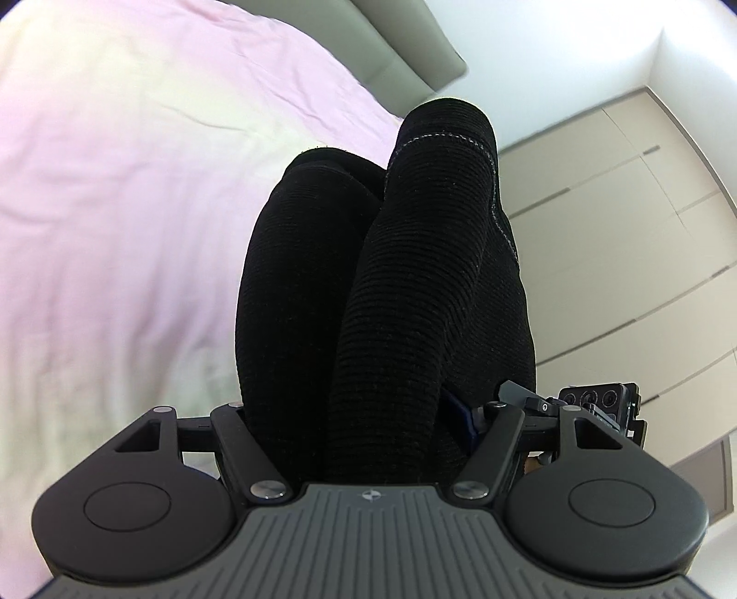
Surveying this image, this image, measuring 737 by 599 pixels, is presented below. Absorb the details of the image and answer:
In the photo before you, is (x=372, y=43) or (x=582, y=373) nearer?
(x=372, y=43)

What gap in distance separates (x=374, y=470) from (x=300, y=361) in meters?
0.04

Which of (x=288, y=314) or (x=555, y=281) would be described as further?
(x=555, y=281)

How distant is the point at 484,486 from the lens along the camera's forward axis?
6.1 centimetres

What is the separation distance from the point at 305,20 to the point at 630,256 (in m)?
1.88

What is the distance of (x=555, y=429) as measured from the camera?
87 mm

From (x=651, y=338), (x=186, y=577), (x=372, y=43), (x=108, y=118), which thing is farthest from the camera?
(x=651, y=338)

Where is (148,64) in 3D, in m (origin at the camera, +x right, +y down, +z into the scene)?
(-0.317, -0.347, 0.314)

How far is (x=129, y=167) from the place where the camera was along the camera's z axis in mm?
281

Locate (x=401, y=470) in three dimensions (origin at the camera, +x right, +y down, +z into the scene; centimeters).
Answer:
(0.8, 4.5, 8.9)

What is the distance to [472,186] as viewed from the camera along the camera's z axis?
115mm

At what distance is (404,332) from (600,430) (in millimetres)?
64

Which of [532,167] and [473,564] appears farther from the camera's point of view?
[532,167]

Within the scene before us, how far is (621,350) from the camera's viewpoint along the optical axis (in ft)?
4.80

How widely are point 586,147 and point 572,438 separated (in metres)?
2.29

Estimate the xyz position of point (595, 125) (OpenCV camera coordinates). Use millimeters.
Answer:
(1438, -1185, 1634)

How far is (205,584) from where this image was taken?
35mm

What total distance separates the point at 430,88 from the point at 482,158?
136.2cm

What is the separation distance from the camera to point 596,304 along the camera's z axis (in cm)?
157.4

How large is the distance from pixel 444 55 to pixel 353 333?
1.39 m

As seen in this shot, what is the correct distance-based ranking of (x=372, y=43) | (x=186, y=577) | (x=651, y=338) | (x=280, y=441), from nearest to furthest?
(x=186, y=577) < (x=280, y=441) < (x=372, y=43) < (x=651, y=338)

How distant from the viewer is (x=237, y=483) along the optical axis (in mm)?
62

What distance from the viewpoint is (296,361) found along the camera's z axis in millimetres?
106
